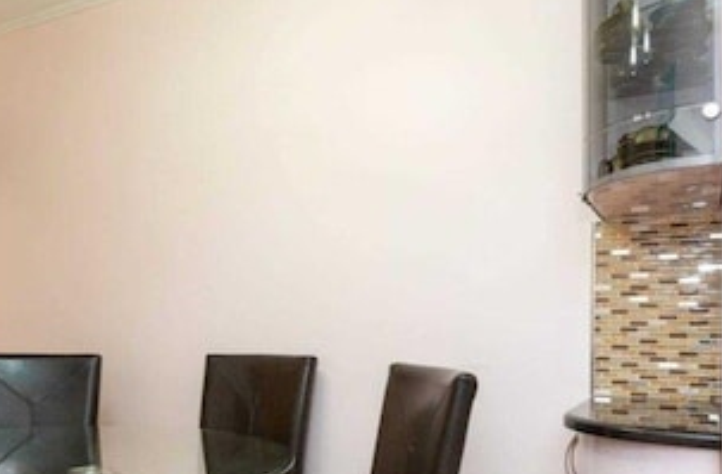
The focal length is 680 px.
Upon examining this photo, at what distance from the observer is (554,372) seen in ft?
6.62

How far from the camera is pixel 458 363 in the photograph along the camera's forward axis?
216cm

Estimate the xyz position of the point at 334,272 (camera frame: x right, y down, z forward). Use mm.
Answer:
(-95, 136, 2404)

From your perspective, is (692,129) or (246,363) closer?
(692,129)

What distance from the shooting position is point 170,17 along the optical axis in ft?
9.56

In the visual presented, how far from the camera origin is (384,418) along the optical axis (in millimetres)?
1757

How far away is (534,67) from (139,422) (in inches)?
79.1

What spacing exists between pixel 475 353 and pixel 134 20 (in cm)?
205

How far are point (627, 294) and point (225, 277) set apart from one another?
145 centimetres

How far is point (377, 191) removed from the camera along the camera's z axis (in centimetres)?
237

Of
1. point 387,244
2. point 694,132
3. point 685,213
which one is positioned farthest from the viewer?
point 387,244

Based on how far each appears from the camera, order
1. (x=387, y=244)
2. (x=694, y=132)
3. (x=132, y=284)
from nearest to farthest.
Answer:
(x=694, y=132) < (x=387, y=244) < (x=132, y=284)

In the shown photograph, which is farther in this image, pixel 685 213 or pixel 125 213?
pixel 125 213

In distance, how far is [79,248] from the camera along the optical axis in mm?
3017

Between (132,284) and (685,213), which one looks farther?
(132,284)

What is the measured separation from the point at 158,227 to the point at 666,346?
196 centimetres

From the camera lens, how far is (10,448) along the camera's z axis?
1.90 meters

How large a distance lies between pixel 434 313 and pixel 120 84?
1.76 meters

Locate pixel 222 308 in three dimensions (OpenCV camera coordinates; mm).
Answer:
(-543, 287, 2614)

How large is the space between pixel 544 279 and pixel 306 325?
86cm

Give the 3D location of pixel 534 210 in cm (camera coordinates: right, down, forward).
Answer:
(53, -7, 211)

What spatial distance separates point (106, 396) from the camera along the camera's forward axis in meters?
2.83

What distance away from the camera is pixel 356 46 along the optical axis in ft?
8.13
